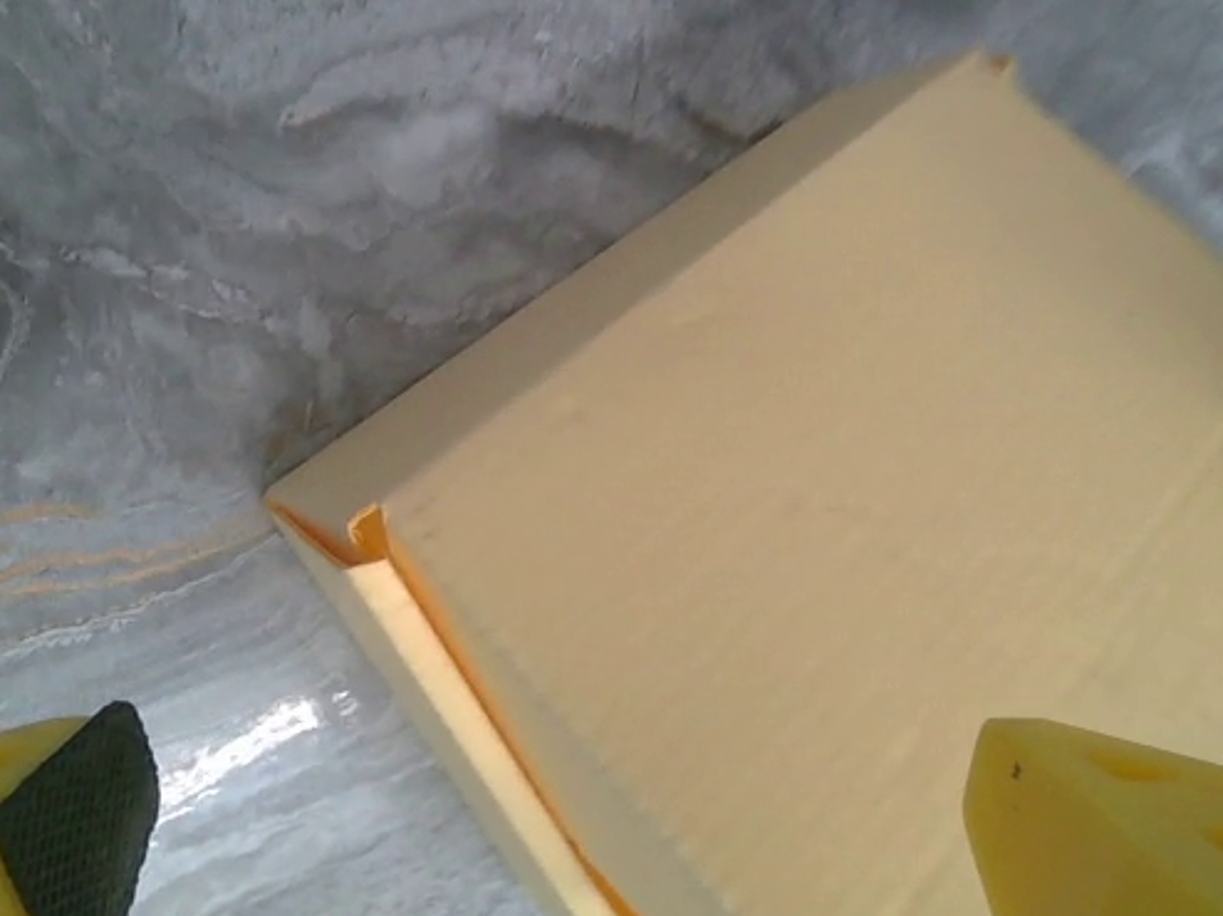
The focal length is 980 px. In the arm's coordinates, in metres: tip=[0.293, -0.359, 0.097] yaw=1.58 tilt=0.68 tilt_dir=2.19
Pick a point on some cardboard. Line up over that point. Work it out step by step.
Cardboard: at (912, 444)
Where the gripper would land: (281, 591)
Offset right in the image ~ 0.077 m
Offset up in the image ~ 0.025 m
Image right, in the arm's axes = (cos(yaw), sin(yaw)) = (cos(1.58), sin(1.58)) = (-0.009, 1.000)
Image up, in the arm's axes = (-sin(yaw), cos(yaw)) = (-1.000, -0.009)
Move = offset right * image right + offset up * image up = 0.077 * (-0.009, 1.000) + 0.025 * (-1.000, -0.009) = (-0.026, 0.077) m
Target = tip + move = (0.293, -0.359) + (-0.026, 0.077) = (0.267, -0.282) m
Length of the move = sqrt((-0.026)**2 + 0.077**2) = 0.081 m
Already lined up (within 0.02 m)? 0.081 >= 0.02, so no
